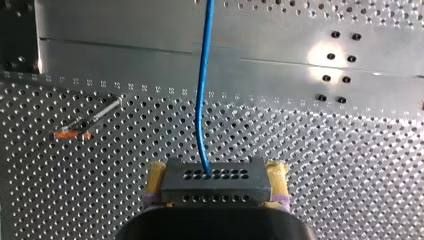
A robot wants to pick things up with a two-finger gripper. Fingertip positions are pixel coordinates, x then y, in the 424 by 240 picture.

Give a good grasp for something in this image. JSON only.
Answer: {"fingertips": [[80, 114], [83, 140]]}

